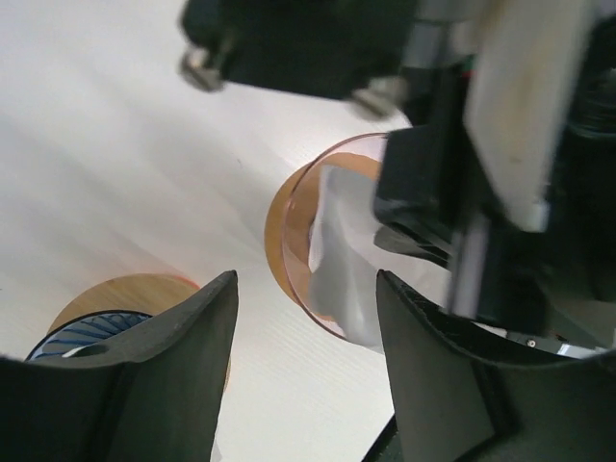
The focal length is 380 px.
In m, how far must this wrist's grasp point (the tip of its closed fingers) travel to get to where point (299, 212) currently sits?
0.05

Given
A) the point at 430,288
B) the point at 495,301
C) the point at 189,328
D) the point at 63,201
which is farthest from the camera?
the point at 63,201

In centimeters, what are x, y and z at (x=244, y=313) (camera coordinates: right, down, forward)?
(-6.9, 8.7, 39.4)

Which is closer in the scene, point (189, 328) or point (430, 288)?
point (189, 328)

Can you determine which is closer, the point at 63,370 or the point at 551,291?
the point at 63,370

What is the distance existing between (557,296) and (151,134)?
38.4 centimetres

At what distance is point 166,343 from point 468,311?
6.2cm

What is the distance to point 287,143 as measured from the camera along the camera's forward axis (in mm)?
404

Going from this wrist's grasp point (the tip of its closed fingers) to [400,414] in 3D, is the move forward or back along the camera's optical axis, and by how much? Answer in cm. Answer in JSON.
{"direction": "back", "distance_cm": 3.8}

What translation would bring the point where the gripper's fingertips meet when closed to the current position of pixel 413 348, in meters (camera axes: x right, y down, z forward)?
(0.028, 0.013, -0.052)

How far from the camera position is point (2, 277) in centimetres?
35.2

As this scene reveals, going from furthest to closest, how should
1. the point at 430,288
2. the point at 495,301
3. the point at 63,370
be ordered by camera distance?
the point at 430,288 > the point at 495,301 > the point at 63,370

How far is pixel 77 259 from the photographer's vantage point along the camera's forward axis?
36.4 centimetres

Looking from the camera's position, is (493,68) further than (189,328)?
No

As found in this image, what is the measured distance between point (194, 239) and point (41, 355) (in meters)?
0.21

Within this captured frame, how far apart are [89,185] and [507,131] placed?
0.39 meters

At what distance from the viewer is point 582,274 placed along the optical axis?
0.08 metres

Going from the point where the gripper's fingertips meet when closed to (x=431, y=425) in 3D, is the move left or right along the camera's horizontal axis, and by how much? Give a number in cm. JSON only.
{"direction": "right", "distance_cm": 2.9}

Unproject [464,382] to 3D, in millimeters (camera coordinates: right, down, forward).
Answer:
(27, 27, 65)

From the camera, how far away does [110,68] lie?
0.37m

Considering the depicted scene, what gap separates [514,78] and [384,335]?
0.310 feet

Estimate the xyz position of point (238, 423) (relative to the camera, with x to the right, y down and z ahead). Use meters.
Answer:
(-0.077, 0.202, 0.392)

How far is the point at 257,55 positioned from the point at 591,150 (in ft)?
0.23

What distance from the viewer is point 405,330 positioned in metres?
0.10

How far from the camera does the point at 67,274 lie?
0.36m

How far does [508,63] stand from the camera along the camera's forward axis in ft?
0.21

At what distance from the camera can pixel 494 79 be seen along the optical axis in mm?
63
